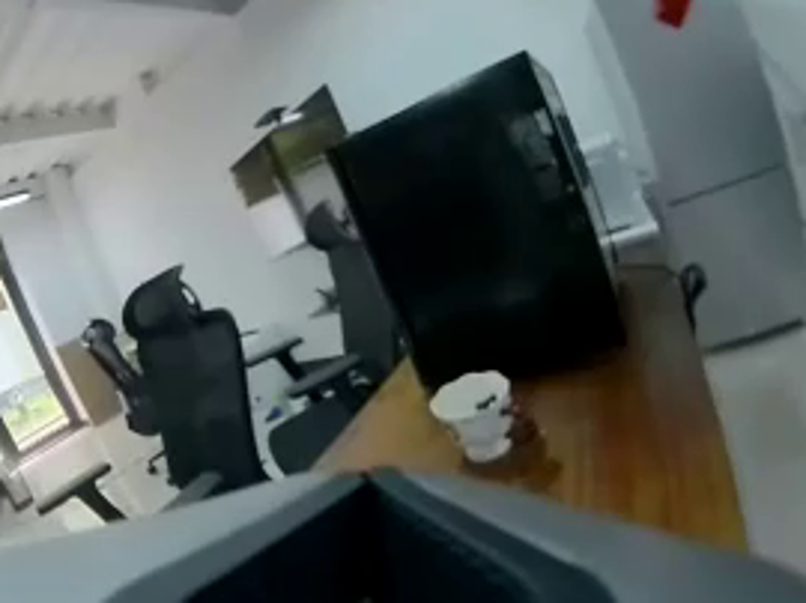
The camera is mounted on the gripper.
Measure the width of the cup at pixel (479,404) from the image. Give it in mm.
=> 91 mm
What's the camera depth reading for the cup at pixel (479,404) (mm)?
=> 548 mm
